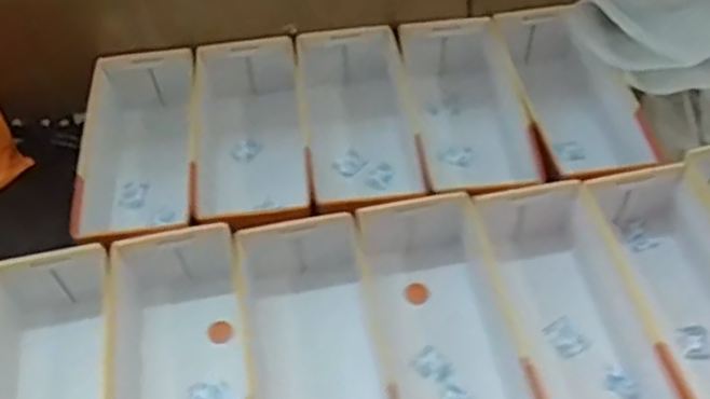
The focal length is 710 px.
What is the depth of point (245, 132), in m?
0.829
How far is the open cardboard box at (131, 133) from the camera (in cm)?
87.0
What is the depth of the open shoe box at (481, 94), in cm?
86.9
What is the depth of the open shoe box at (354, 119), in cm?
87.3
